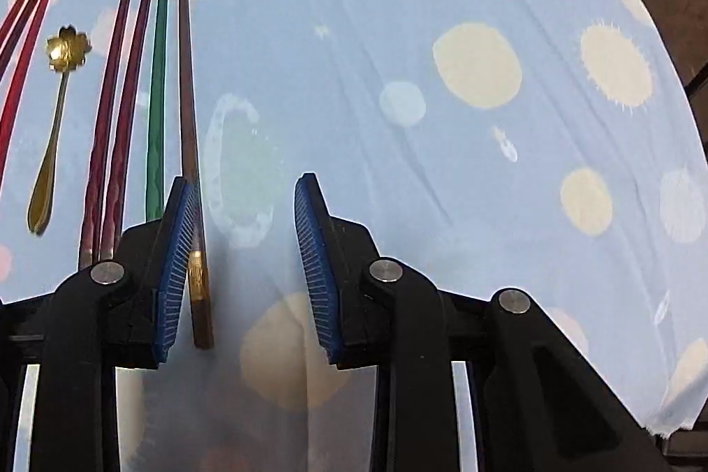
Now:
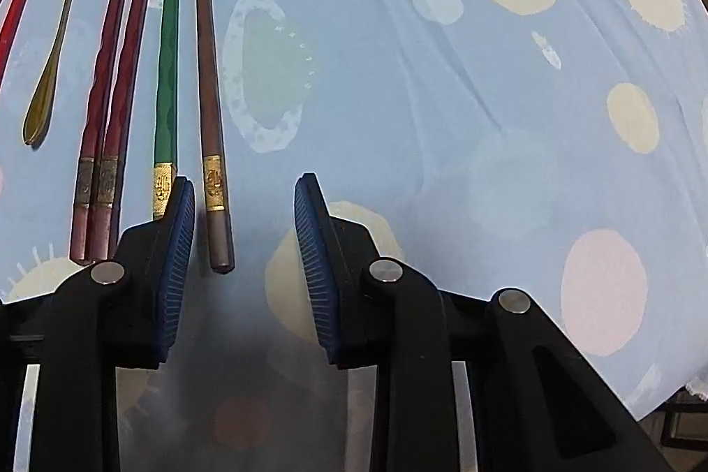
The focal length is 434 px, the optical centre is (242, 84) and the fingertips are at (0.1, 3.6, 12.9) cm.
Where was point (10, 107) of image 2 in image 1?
[13, 194]
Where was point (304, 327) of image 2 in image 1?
[276, 394]
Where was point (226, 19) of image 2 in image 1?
[207, 121]
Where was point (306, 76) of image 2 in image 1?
[278, 178]
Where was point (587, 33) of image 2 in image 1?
[548, 121]
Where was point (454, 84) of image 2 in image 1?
[412, 184]
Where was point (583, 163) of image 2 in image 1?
[531, 250]
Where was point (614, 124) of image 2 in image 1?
[566, 210]
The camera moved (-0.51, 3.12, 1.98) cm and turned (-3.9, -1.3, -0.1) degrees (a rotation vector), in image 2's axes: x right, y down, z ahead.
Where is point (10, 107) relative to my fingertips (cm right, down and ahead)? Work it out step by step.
In image 1: (13, 194)
Lens distortion: too large to triangulate
Depth by eye: about 17.7 cm
Right of the camera: about -10.6 cm
Down from the camera: about 1.1 cm
From the fingertips = (right, down, depth) - fingertips = (-10.6, 1.1, 17.7) - (0.1, 3.6, 12.9) = (-10.7, -2.5, 4.8) cm
Would the fingertips close on that exact spot? no
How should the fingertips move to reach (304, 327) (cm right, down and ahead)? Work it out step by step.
In image 1: (276, 394)
Lens distortion: too large to triangulate
Depth by eye: about 11.8 cm
Right of the camera: about 1.9 cm
Down from the camera: about 7.5 cm
From the fingertips = (right, down, depth) - fingertips = (1.9, 7.5, 11.8) - (0.1, 3.6, 12.9) = (1.8, 3.9, -1.1) cm
Would the fingertips close on that exact spot? no
